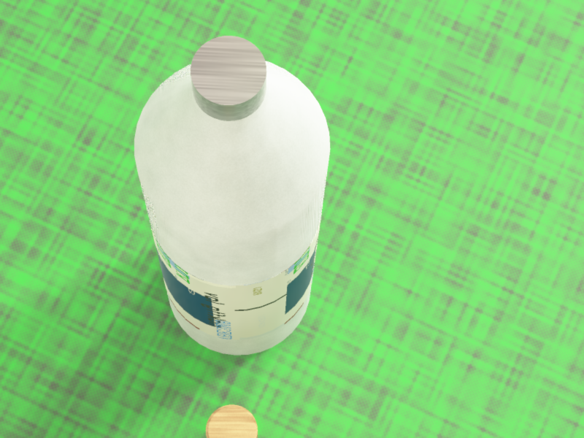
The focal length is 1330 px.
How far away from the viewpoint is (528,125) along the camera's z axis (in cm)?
85.5

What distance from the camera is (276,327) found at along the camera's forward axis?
0.762m

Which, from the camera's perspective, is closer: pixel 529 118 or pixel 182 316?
pixel 182 316

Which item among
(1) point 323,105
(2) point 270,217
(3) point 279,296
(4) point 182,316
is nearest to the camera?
(2) point 270,217

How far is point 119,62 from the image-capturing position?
2.830ft

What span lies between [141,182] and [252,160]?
6.2cm

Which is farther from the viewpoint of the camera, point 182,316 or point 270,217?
point 182,316

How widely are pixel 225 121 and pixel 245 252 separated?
90 millimetres

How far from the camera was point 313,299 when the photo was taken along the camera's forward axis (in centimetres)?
81.5

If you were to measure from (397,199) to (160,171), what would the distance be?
0.949ft

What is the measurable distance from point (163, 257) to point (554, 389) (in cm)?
26.8

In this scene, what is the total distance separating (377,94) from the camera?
860mm

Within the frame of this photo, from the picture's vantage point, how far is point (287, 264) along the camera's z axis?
65.2 centimetres

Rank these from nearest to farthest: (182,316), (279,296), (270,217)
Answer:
(270,217)
(279,296)
(182,316)

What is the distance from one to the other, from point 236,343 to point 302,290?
0.062 meters

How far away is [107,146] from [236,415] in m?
0.221

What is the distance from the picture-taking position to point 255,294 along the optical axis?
67.7 cm

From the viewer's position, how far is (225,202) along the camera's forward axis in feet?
1.864

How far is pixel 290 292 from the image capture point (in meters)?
0.708

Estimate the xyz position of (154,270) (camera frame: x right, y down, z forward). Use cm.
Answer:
(-8.5, 3.2, 81.8)

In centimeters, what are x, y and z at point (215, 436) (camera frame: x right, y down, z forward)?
(-4.0, 11.5, 70.4)

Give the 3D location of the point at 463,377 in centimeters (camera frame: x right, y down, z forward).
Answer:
(10.4, 9.6, 80.2)
